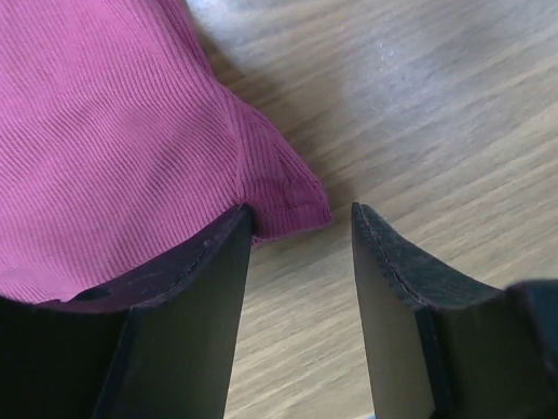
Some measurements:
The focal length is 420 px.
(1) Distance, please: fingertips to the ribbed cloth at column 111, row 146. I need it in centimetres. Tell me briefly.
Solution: The separation between the fingertips and the ribbed cloth at column 111, row 146 measures 6.7 centimetres.
